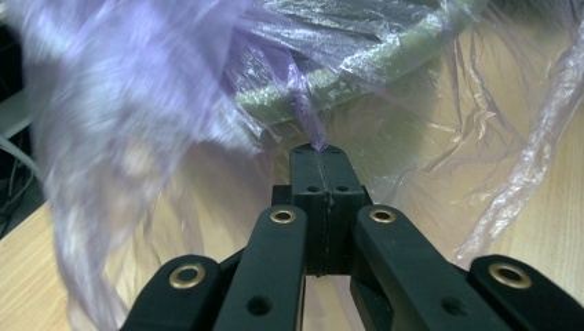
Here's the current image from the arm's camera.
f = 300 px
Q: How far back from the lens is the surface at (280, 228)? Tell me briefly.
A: Roughly 71 mm.
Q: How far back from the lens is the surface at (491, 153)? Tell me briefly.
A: Roughly 270 mm.
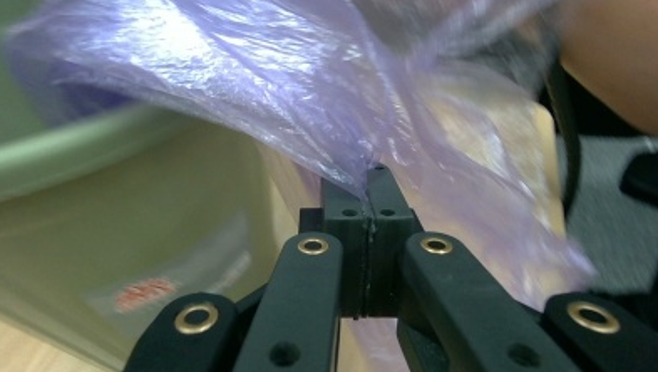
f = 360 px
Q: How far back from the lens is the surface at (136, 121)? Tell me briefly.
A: Roughly 86 mm.
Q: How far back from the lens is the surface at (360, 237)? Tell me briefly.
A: Roughly 81 mm.
